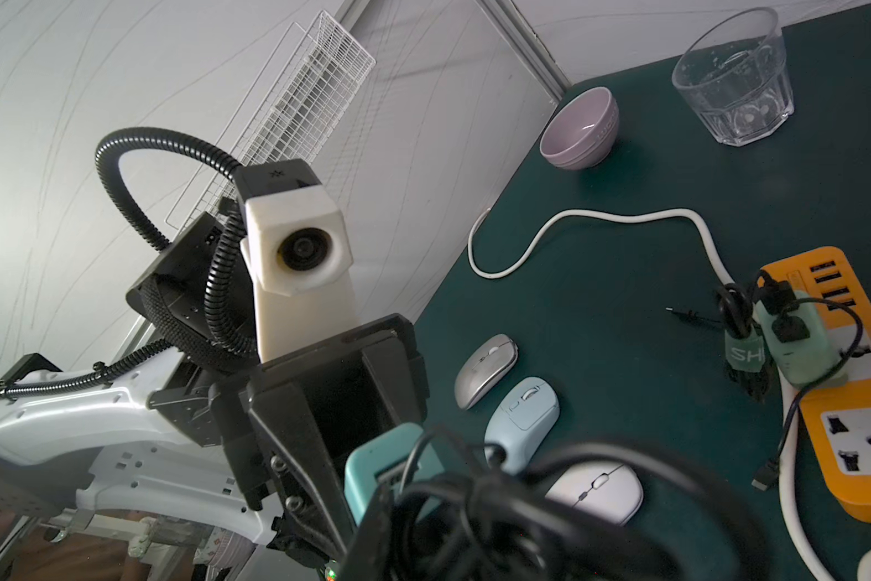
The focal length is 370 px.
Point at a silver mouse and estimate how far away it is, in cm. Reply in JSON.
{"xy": [490, 361], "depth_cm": 48.9}
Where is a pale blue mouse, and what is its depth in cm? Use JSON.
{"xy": [527, 411], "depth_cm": 39.3}
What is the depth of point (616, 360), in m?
0.38
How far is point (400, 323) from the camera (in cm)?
18.2
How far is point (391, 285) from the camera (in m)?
0.76
